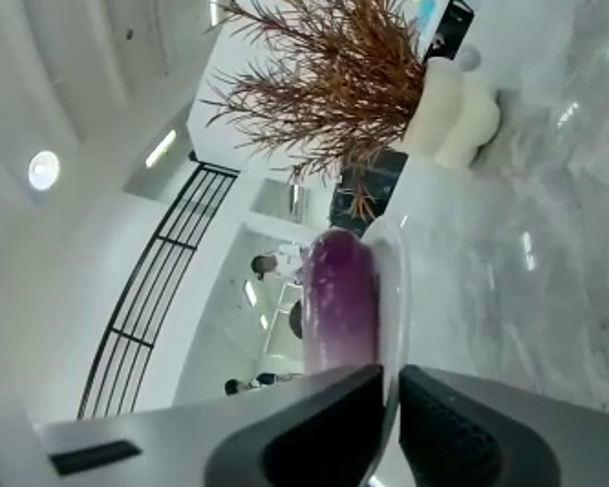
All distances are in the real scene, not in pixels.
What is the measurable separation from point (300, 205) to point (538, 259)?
5.294 metres

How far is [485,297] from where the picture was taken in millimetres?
175

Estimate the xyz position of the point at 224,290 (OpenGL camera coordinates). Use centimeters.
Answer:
(-130.4, -73.8, -457.9)

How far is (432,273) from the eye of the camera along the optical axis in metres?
0.301

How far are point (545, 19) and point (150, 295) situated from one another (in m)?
4.912

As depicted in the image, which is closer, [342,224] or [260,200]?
[342,224]

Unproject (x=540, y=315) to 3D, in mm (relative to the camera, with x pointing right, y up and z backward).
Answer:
(127, -42, -113)

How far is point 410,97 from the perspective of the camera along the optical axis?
0.717 ft

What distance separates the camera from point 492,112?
19.9 centimetres

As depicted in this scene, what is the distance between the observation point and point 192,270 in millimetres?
4348

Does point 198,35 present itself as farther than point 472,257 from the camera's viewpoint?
Yes

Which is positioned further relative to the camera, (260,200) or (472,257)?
(260,200)

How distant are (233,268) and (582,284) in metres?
4.847

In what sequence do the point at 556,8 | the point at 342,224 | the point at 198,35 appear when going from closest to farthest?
the point at 556,8 < the point at 342,224 < the point at 198,35

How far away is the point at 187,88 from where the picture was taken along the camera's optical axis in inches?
235.83

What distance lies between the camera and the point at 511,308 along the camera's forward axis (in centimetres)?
14.1

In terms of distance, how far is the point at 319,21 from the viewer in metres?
0.199

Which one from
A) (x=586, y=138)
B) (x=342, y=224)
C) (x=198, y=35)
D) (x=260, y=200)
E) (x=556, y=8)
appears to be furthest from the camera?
(x=198, y=35)

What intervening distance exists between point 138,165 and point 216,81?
107.20 inches

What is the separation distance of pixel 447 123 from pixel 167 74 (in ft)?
26.192

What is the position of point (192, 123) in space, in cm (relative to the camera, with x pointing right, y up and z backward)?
(-190.4, 191.6, -446.1)

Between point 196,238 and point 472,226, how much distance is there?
4.861 metres

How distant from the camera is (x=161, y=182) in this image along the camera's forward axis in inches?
209.75
